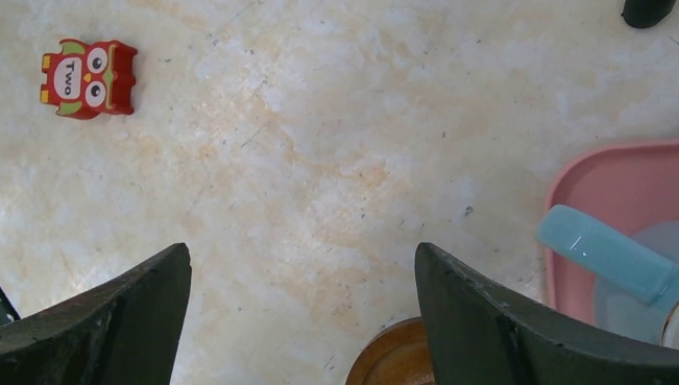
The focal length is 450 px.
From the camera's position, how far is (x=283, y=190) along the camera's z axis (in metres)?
0.281

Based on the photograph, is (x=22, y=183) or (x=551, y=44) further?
(x=22, y=183)

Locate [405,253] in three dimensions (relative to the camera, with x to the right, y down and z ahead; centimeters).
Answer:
(3.7, 3.5, 26.2)

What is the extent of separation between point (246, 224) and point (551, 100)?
19.0 cm

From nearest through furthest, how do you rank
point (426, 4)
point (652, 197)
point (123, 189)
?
point (652, 197)
point (426, 4)
point (123, 189)

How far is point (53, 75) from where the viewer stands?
30.9 centimetres

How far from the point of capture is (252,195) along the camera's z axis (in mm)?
287

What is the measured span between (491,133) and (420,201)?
53 mm

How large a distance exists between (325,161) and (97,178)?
0.175 m

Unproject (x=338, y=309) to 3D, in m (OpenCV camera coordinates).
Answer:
(-0.001, 0.070, 0.271)

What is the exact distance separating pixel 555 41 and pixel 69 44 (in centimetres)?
31.2

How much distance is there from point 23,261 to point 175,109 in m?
0.180

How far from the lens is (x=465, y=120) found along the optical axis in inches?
9.99

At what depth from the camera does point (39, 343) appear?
0.067m

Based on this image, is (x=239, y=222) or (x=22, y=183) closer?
(x=239, y=222)

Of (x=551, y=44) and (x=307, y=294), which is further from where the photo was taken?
(x=307, y=294)

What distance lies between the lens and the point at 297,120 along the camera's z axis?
0.279 metres

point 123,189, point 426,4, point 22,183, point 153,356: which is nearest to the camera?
point 153,356

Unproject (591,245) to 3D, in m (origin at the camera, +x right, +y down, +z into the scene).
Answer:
(0.078, 0.017, 0.144)

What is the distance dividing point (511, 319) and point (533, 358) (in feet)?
0.040

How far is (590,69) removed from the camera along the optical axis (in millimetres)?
238

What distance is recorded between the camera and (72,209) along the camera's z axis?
0.326m

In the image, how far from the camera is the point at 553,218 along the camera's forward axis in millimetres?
158
